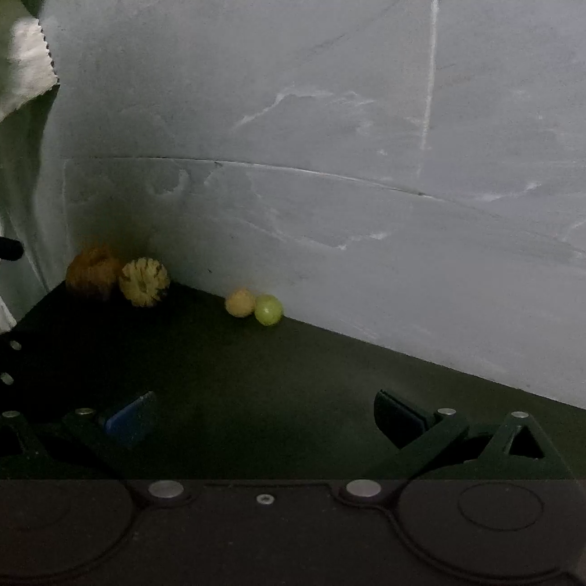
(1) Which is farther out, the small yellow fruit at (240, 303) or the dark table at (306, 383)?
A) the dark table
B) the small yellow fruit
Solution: B
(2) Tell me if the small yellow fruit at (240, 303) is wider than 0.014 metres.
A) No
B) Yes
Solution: B
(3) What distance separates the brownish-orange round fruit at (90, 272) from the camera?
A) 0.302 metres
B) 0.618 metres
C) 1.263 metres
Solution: A
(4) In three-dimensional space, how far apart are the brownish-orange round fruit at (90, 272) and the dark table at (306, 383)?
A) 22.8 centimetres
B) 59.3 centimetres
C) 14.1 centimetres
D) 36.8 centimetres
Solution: A
